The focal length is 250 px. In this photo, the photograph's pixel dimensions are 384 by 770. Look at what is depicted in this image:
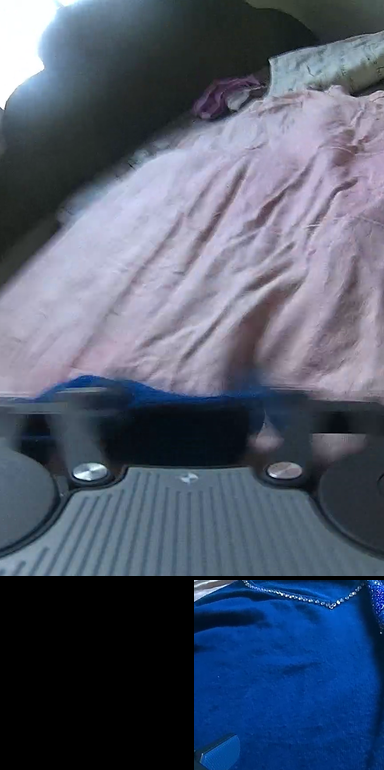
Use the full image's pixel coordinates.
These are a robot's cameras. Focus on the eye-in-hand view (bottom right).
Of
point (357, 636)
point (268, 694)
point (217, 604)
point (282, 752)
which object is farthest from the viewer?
point (217, 604)

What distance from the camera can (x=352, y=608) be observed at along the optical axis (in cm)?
26.2

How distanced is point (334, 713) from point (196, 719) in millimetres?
113

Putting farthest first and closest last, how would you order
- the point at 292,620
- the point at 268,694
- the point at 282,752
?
the point at 292,620
the point at 268,694
the point at 282,752

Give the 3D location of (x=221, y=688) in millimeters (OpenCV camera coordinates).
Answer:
(-60, 12, 213)

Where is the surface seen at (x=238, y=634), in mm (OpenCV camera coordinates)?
(-56, -44, 263)

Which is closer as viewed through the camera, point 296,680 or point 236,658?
point 296,680

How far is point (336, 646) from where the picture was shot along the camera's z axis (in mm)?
222

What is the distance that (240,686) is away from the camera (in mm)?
210

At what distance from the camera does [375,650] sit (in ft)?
0.684

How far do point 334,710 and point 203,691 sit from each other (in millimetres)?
118

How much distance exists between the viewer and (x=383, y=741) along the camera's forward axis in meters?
0.147

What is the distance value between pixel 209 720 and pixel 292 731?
0.070 metres

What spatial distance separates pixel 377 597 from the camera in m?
0.243

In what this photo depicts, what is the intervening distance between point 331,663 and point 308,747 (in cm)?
8.0

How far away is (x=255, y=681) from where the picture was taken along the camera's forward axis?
21.1 cm

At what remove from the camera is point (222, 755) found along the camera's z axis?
117 mm

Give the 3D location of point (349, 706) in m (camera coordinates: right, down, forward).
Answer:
(0.043, 0.022, 0.174)

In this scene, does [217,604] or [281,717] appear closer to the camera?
[281,717]

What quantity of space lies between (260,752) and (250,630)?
0.143 meters

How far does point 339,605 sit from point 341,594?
24 mm

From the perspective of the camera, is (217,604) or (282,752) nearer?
(282,752)

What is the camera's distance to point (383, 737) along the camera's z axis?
14.9cm
